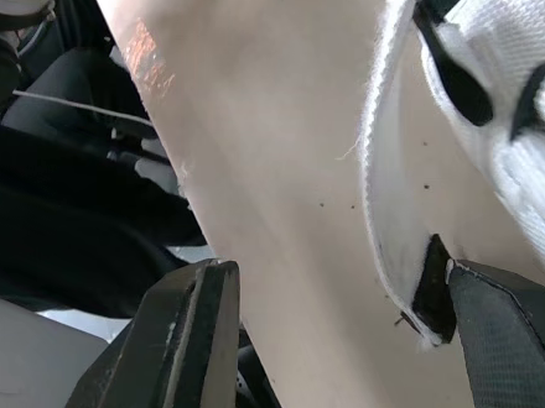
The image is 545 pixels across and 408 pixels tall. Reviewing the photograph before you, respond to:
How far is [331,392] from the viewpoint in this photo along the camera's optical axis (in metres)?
0.13

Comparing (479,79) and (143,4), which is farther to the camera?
(143,4)

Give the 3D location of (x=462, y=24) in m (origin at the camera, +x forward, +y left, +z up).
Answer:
(0.084, -0.033, 0.031)

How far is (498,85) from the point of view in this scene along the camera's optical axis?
0.260 feet

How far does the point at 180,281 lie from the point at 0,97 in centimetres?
23.3

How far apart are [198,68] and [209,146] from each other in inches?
1.58

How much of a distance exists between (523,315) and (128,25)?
10.37 inches

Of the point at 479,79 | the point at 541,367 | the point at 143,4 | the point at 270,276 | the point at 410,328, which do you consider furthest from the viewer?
the point at 143,4

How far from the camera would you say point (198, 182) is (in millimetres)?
199

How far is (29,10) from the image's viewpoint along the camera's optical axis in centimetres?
23.9

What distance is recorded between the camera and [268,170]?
0.561 feet

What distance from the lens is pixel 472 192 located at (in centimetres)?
11.0

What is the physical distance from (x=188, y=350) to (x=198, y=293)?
1.2 cm

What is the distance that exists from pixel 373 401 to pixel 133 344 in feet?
0.26

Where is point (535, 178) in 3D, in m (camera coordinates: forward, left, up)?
(0.071, -0.039, 0.004)

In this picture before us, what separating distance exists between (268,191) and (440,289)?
7.5 centimetres

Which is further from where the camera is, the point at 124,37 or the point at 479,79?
the point at 124,37

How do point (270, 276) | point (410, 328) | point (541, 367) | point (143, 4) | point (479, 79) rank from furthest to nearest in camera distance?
point (143, 4), point (270, 276), point (410, 328), point (479, 79), point (541, 367)

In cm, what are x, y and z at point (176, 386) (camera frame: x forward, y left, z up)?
(6.0, 1.2, -2.3)

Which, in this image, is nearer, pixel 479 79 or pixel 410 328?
pixel 479 79

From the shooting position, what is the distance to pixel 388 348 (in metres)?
0.12

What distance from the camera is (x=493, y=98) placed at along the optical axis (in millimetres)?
81

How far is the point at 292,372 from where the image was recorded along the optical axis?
0.14 metres
